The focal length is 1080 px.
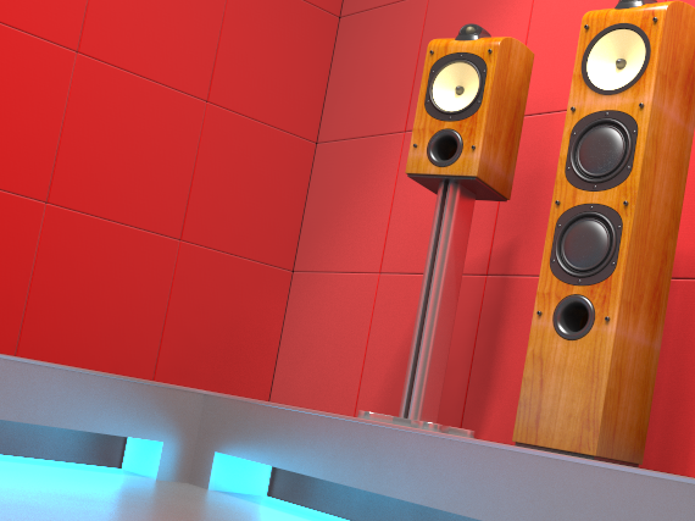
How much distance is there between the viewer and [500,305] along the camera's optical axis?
3.24 m

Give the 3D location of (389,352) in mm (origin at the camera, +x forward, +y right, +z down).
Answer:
(3570, 139, 303)

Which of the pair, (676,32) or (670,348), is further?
(670,348)

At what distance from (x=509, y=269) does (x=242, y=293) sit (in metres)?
1.12

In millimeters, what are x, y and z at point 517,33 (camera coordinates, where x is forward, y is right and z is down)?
(3457, 536, -712)

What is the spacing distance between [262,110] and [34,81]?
0.87 metres

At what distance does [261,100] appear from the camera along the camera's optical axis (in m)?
4.00

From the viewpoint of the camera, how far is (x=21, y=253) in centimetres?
342

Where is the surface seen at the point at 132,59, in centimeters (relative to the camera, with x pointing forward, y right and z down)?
(367, -72, -67)

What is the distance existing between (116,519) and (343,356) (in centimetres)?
189

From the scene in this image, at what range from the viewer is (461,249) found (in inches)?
111

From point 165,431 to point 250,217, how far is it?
4.24ft

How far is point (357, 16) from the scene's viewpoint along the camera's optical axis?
414cm

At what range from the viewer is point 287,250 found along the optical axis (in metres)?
4.07

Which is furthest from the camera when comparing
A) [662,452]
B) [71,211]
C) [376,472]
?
[71,211]

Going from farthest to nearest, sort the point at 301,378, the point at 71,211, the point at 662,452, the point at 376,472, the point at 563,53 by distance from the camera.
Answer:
the point at 301,378
the point at 71,211
the point at 563,53
the point at 662,452
the point at 376,472

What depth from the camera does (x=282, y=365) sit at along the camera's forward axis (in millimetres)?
4005

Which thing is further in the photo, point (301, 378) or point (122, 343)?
point (301, 378)

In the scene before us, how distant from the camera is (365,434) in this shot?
2.38 metres

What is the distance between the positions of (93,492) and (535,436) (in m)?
0.95

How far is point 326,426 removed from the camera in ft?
8.17

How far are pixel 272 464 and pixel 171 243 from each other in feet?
4.40

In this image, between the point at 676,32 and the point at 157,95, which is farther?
the point at 157,95
